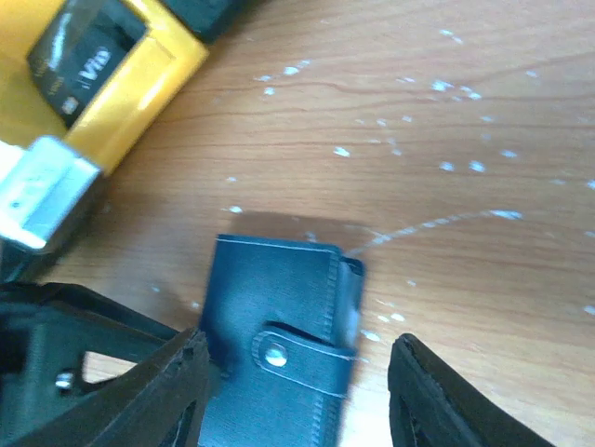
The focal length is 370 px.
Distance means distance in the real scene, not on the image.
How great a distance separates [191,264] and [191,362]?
14.1cm

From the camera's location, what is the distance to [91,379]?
23.4 centimetres

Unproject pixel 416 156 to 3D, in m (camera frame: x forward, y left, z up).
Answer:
(0.176, -0.057, 0.031)

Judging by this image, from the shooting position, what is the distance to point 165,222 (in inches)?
9.00

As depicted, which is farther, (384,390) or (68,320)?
(384,390)

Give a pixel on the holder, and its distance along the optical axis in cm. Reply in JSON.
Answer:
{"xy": [297, 396], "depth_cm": 16.1}

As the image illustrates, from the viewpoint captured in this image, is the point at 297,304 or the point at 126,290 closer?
the point at 297,304

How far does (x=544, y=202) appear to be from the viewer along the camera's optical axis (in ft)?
0.501

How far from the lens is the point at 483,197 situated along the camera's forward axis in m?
0.162

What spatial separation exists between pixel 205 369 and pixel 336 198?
0.381 feet

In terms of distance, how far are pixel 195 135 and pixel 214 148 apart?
0.018 m

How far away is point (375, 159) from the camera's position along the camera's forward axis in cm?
18.3

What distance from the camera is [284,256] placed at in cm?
17.3

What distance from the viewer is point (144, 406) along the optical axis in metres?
0.061

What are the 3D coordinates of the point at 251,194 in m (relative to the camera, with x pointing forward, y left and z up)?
(0.208, 0.026, 0.016)

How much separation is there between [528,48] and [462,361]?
14.3 cm

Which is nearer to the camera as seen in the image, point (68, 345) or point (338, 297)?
point (68, 345)

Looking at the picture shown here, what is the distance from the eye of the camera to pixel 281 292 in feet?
0.561
